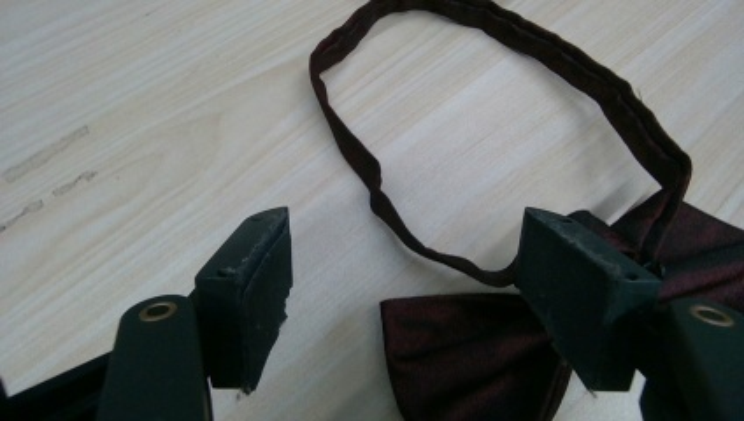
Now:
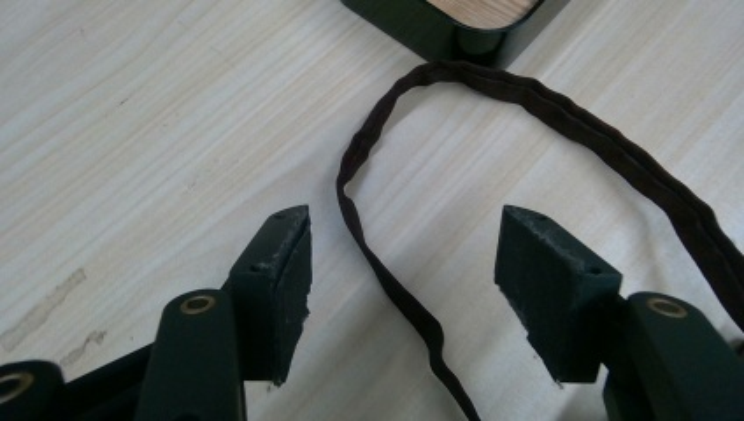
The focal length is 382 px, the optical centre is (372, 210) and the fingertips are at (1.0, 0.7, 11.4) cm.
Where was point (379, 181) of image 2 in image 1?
[353, 75]
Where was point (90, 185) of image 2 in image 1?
[108, 68]
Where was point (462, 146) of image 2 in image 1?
[428, 54]
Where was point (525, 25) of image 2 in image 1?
out of view
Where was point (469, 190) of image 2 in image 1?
[430, 85]
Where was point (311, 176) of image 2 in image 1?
[295, 70]
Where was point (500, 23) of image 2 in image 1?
out of view
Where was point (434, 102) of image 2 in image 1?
[407, 25]
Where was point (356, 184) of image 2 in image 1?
[331, 75]
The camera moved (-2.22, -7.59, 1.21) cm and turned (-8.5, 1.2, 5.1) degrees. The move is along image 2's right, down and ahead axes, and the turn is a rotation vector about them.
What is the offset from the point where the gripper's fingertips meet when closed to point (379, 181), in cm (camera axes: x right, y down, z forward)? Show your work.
In image 1: (353, 75)
Lens distortion: small
With the camera's turn undone = (353, 75) rotated by (8.5, -1.2, -5.1) degrees = (328, 10)
Disparity in y = 10 - 181 = -171 px
Pixels from centre = 10 - 210 = -200 px
Depth = (focal length * move down - pixels from centre * move ahead) / disparity = (382 * (-7.59) - (-200) * 1.21) / (-171) = (-2899.38 - (-242)) / (-171) = -2657.38 / (-171) = 15.5 cm
Right of the camera = (x - centre x) * depth / focal length = (379 - 372) * 15.5 / 382 = 0.3 cm
Down from the camera = (y - centre y) * depth / focal length = (181 - 210) * 15.5 / 382 = -1.2 cm
Offset = (right, down, depth) - fingertips = (0.3, -1.2, 15.5) - (1.0, 0.7, 11.4) = (-0.7, -1.9, 4.1) cm
Between the fingers? no
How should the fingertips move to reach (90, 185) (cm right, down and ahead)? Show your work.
In image 1: (108, 68)
Lens distortion: small
With the camera's turn undone = (108, 68) rotated by (8.5, -1.2, -5.1) degrees = (63, 24)
Disparity in y = 24 - 185 = -161 px
Pixels from centre = 24 - 210 = -186 px
Depth = (focal length * move down - pixels from centre * move ahead) / disparity = (382 * (-7.59) - (-186) * 1.21) / (-161) = (-2899.38 - (-225.06)) / (-161) = -2674.32 / (-161) = 16.6 cm
Right of the camera = (x - centre x) * depth / focal length = (90 - 372) * 16.6 / 382 = -12.3 cm
Down from the camera = (y - centre y) * depth / focal length = (185 - 210) * 16.6 / 382 = -1.1 cm
Offset = (right, down, depth) - fingertips = (-12.3, -1.1, 16.6) - (1.0, 0.7, 11.4) = (-13.3, -1.8, 5.2) cm
Between the fingers? no
